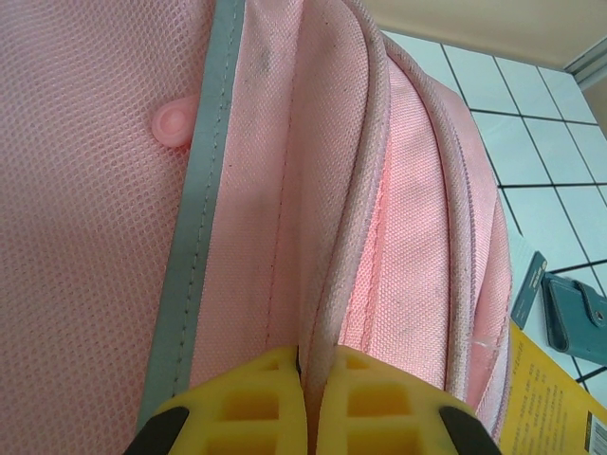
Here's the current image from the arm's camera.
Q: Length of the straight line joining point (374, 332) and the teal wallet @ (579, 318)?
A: ~0.36 metres
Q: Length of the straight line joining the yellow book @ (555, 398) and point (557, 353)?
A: ~0.05 metres
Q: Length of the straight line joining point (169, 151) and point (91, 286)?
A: ~0.05 metres
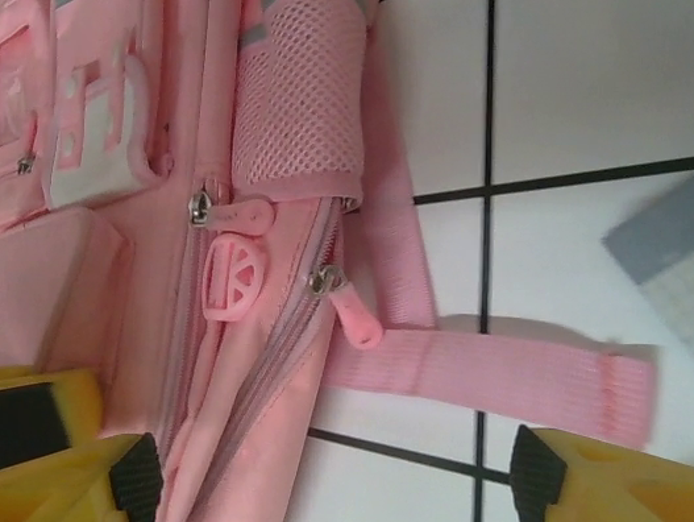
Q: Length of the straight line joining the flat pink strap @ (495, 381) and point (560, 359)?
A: ~0.02 metres
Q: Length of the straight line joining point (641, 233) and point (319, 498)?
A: ~0.16 metres
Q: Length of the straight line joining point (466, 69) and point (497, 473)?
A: ~0.15 metres
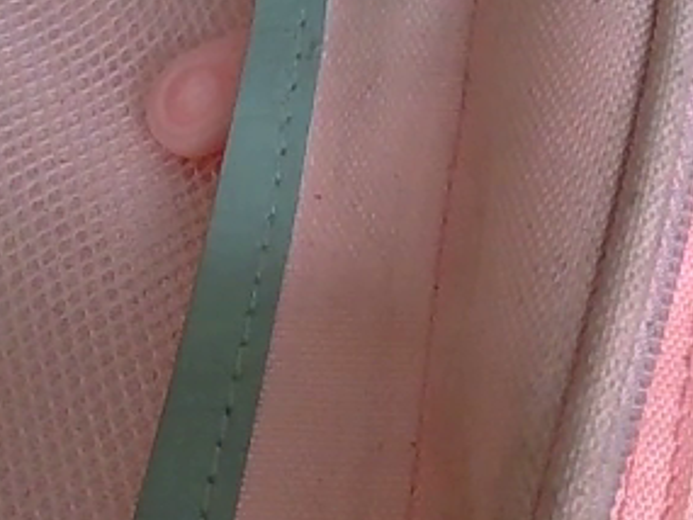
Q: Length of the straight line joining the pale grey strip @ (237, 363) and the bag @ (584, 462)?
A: ~0.05 metres
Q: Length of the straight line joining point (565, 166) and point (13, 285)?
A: ~0.07 metres
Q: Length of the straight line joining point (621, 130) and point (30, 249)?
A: ~0.07 metres
